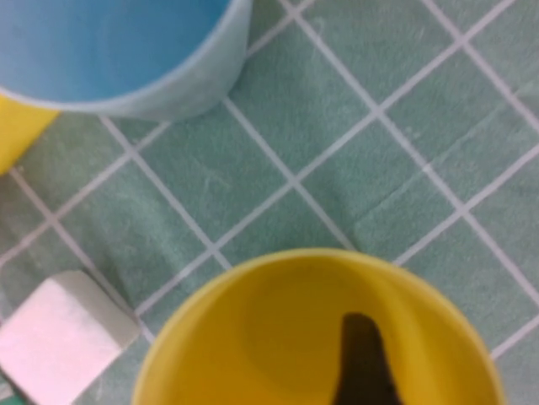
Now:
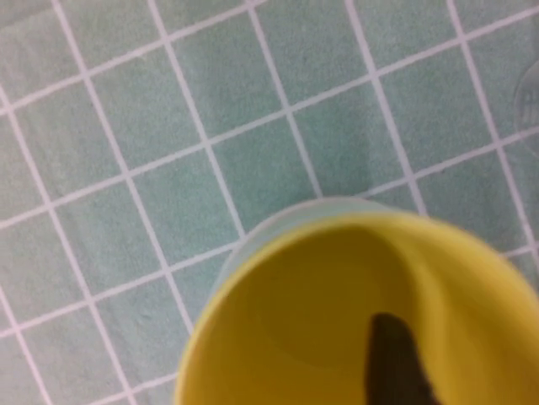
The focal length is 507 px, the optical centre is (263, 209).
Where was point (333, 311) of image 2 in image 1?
out of view
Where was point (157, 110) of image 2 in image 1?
out of view
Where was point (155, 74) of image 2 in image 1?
out of view
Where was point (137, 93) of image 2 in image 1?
out of view
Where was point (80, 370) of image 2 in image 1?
out of view
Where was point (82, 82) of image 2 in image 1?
out of view
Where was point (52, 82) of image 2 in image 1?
out of view
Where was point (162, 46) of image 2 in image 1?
out of view
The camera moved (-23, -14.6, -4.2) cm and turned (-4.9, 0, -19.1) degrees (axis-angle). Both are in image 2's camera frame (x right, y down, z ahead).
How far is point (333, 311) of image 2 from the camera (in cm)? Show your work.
In image 1: out of view, so can't triangulate
Depth ≈ 24.4 cm
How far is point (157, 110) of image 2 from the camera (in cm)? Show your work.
In image 1: out of view, so can't triangulate
Depth ≈ 24.7 cm
